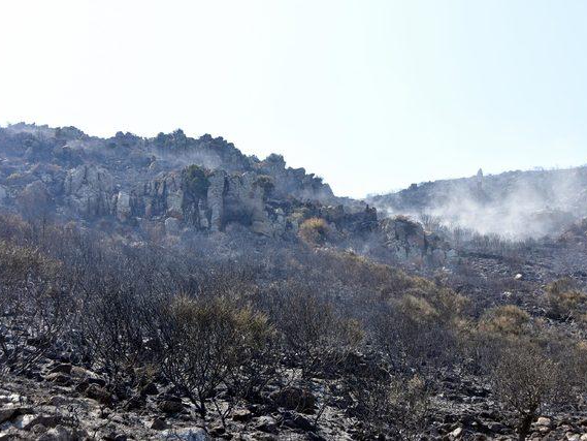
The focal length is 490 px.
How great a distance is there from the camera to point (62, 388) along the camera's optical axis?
38.4 feet

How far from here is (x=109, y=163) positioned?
250 ft

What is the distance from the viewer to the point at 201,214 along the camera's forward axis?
55457 millimetres

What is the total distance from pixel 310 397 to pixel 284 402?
984 mm

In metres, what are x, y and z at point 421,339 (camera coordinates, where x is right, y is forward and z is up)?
(7.02, 27.19, -6.52)

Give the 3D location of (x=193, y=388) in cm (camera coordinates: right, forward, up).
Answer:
(-289, 1419, -485)

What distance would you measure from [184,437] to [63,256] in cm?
2525

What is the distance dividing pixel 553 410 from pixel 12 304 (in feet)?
68.9

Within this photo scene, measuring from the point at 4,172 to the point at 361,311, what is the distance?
5228 cm

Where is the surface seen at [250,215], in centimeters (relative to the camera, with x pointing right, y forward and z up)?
(-509, 5781, 60)

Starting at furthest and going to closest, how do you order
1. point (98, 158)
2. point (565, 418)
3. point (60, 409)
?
point (98, 158) → point (565, 418) → point (60, 409)

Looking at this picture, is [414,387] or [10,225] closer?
[414,387]

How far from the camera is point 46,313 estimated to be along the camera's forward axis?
1668 cm

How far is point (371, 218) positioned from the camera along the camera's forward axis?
70221mm

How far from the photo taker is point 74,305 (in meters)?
17.6

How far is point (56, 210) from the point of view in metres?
51.8

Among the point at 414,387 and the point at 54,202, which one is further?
the point at 54,202

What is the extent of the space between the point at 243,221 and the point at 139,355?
142 ft

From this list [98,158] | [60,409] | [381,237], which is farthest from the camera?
[98,158]

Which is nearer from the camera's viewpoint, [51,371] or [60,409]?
[60,409]

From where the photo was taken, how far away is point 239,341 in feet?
47.6

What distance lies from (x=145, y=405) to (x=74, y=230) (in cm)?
3538

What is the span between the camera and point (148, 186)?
60.2m
